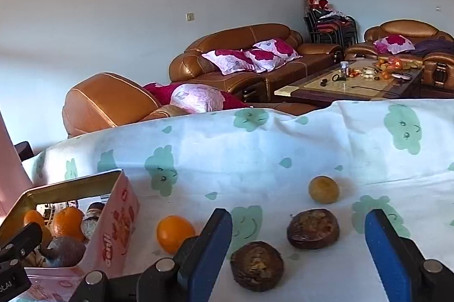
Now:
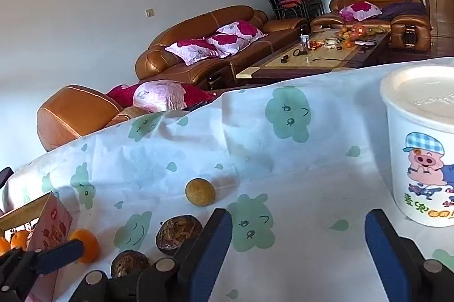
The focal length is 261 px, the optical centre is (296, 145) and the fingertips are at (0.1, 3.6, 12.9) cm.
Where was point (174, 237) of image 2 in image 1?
[318, 228]
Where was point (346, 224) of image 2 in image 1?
out of view
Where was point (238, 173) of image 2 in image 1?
[357, 176]
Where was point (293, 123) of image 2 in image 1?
[408, 137]
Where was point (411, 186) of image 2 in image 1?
out of view
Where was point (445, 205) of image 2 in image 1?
out of view
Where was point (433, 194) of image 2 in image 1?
out of view
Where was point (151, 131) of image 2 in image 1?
[263, 124]
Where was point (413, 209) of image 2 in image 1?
out of view
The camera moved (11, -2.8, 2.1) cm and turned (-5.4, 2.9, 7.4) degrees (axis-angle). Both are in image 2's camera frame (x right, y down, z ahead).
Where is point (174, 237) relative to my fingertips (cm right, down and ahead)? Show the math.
Match in image 1: (318, 228)
Lens distortion: too large to triangulate
Depth ≈ 18.1 cm
Right of the camera ≈ -9.7 cm
Down from the camera ≈ 7.3 cm
Offset = (right, down, depth) - fingertips = (-9.7, 7.3, 18.1) - (0.1, 3.6, 12.9) = (-9.8, 3.7, 5.2) cm
Between the fingers? no
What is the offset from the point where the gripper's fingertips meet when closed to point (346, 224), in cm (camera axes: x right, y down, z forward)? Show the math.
Match in image 1: out of view, so can't triangulate
Depth ≈ 19.2 cm
Right of the camera ≈ 3.8 cm
Down from the camera ≈ 6.1 cm
Offset = (right, down, depth) - fingertips = (3.8, 6.1, 19.2) - (0.1, 3.6, 12.9) = (3.7, 2.5, 6.3) cm
Between the fingers? no
